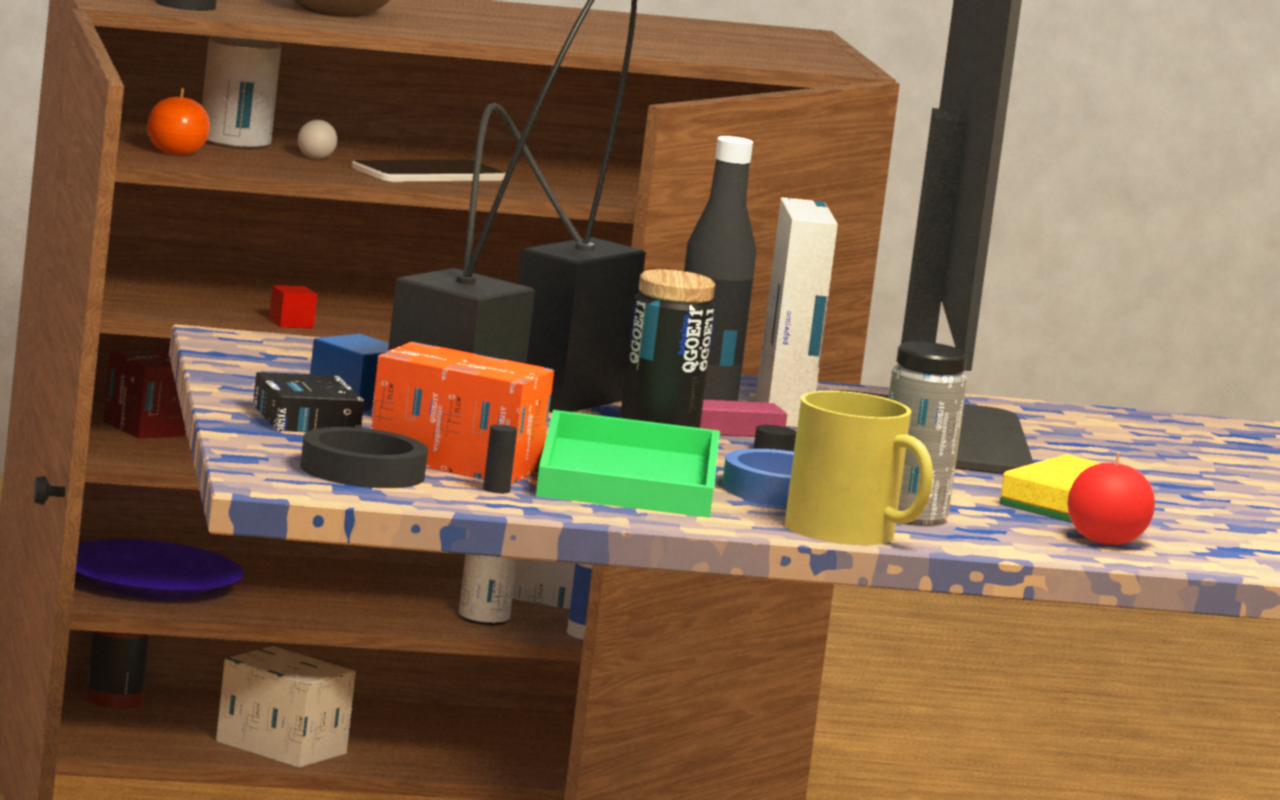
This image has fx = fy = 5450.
i need the depth for pixel [853, 446]
Report lengths in m. Return JSON. Answer: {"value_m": 4.25}
How far would I have to move to get from the block at pixel [740, 417] to the bottle at pixel [726, 264] in a straight line, in m? Return JSON. Answer: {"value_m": 0.14}
How far is the mug at pixel [852, 468] located from pixel [226, 217], in m? Return JSON. Answer: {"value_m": 1.60}
